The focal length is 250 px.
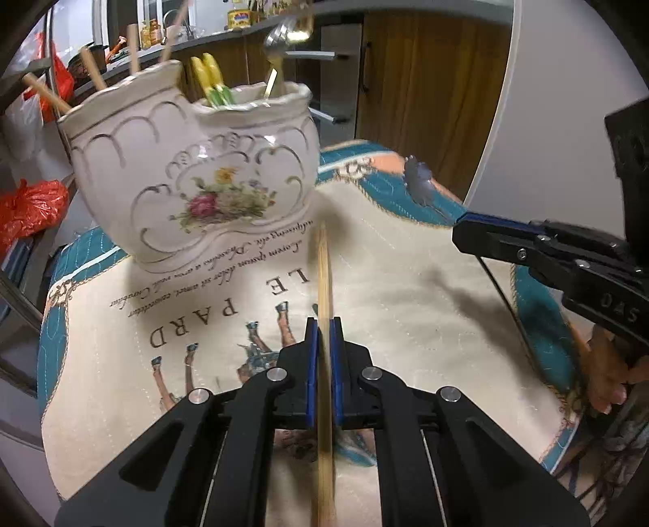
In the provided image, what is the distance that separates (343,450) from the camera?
92 millimetres

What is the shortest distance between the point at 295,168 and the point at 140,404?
0.171m

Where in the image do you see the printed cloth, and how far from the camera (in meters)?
(406, 284), 0.155 meters

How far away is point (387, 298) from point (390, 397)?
0.087 meters

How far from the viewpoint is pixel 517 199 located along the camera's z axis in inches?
9.93

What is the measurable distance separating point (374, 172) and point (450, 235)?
105 mm

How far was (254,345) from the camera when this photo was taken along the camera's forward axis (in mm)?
127

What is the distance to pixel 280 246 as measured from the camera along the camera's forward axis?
175 mm

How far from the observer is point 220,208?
5.85 inches

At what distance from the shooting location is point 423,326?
5.31 inches

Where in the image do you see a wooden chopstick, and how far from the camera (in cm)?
[323,264], 16.0 cm

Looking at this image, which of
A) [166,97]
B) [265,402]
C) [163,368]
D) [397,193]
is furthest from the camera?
[397,193]

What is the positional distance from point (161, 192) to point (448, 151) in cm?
50.2

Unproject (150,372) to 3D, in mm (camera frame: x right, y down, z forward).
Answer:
(-99, 62, 110)

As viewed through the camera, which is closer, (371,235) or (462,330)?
(462,330)

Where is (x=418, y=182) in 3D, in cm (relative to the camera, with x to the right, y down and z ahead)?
(5.1, -4.4, 11.9)

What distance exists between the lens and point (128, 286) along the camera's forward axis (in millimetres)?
146

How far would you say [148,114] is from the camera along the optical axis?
85 mm

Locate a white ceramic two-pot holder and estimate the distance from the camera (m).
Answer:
(195, 174), 0.122 m

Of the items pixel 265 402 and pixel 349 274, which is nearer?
pixel 265 402
